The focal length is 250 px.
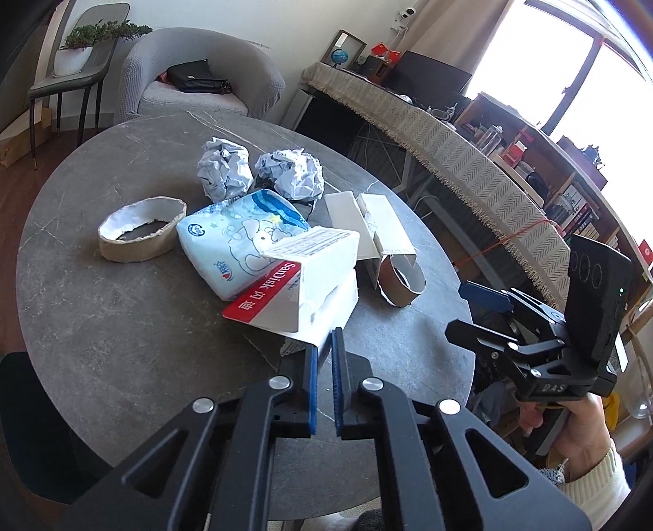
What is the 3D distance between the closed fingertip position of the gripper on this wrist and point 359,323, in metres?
0.050

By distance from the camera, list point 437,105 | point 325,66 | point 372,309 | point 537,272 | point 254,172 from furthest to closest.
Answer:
point 325,66 → point 437,105 → point 537,272 → point 254,172 → point 372,309

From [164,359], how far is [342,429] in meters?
0.086

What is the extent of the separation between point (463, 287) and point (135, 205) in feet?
0.910

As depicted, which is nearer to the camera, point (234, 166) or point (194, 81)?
point (234, 166)

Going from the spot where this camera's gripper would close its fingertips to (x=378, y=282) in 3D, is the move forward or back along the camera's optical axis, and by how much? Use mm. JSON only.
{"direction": "forward", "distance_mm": 73}

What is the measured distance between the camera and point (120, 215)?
4.34 inches

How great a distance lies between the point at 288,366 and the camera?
3.57 inches

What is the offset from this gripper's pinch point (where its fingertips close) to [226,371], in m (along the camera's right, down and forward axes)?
(-0.047, 0.014, -0.022)

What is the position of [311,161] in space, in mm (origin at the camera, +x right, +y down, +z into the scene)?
(-10, -90, 194)

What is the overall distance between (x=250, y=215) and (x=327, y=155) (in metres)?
0.276

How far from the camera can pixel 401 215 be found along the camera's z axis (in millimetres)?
357

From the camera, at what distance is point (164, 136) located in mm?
209

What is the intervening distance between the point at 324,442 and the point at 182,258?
13.1 centimetres

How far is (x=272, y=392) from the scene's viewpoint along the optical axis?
7.3 centimetres

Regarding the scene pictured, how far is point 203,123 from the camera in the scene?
0.267m

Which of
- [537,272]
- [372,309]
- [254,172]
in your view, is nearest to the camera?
[372,309]

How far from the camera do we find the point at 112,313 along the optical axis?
9.2 centimetres

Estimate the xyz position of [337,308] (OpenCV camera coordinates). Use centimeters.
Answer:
(0.7, 1.9, 12.5)

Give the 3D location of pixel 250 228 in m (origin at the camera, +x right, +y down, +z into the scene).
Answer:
(-0.044, -0.025, 0.145)

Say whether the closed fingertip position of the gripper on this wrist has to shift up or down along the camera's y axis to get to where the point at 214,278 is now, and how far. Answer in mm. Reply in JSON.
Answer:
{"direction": "up", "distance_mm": 31}

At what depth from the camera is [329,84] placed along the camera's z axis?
117.8cm

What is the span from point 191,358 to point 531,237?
2.735 ft

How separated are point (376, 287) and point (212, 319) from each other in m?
0.133

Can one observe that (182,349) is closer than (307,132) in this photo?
Yes

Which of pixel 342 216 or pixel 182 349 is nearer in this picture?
pixel 182 349

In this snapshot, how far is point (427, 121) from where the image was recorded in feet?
2.602
